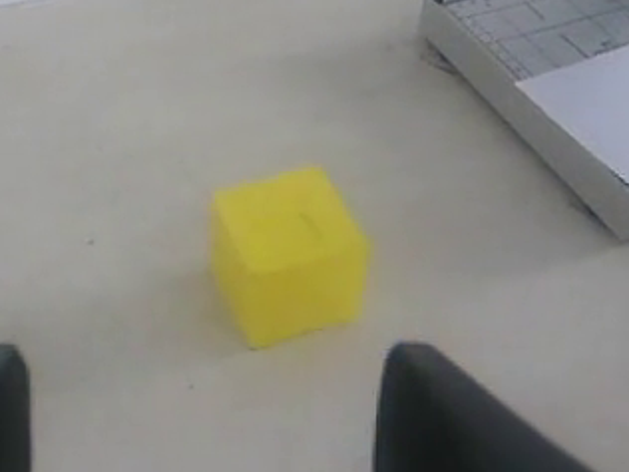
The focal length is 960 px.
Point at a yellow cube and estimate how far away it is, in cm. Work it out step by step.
Position in the image: (287, 245)
Endpoints: (268, 181), (311, 330)
Size in the image = sqrt((311 - 268)^2 + (330 - 181)^2) = 155 px
True size ≈ 8.0 cm
Depth = focal length * true size / size in the image = 960 * 8.0 / 155 = 49.5 cm
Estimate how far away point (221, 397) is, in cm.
47.8
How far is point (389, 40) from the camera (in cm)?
68.5
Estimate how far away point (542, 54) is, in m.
0.611
